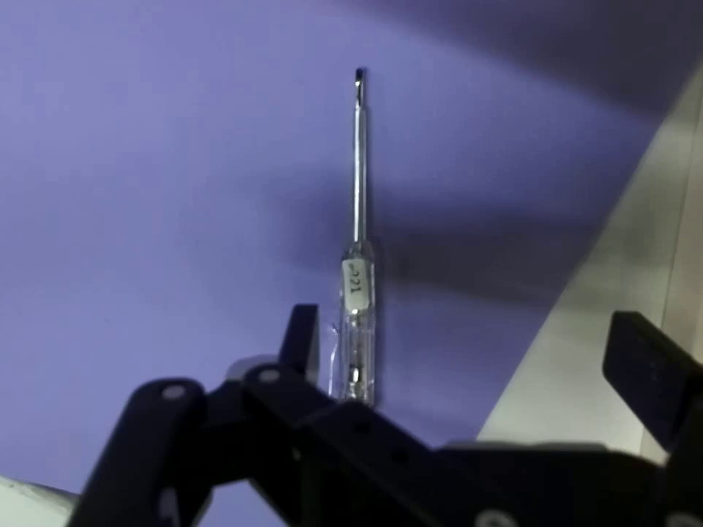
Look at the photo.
Q: If I'm looking through this camera, how far away is the screwdriver at (358, 255) in cm? Just the number.
A: 21.2
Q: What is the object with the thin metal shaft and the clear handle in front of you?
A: A screwdriver
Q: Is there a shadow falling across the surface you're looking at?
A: Yes, there is.
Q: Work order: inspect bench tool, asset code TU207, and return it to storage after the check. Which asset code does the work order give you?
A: The work order gives the asset code TU207.
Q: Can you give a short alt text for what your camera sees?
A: A small tool lies on a purple surface beyond a black robot gripper.
